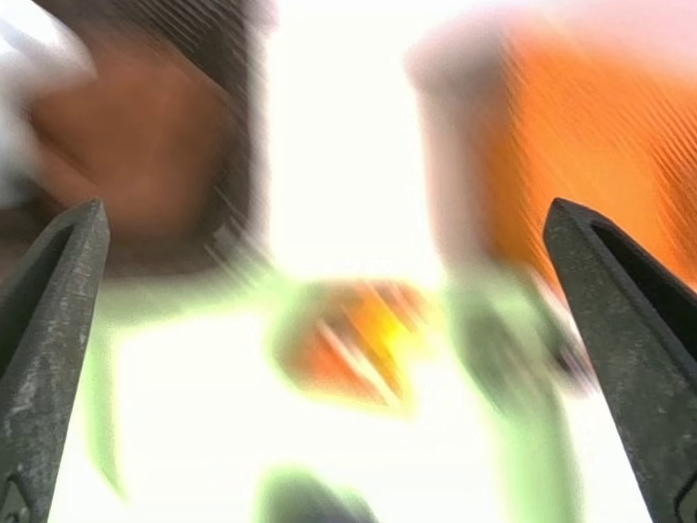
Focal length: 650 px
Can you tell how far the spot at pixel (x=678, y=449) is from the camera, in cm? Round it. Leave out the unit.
9
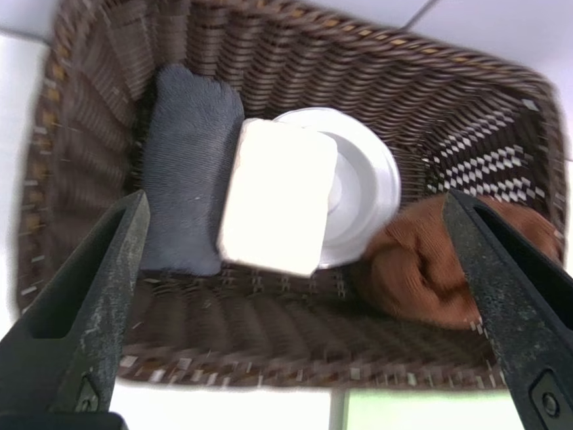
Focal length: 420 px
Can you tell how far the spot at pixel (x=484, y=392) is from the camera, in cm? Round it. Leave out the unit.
24
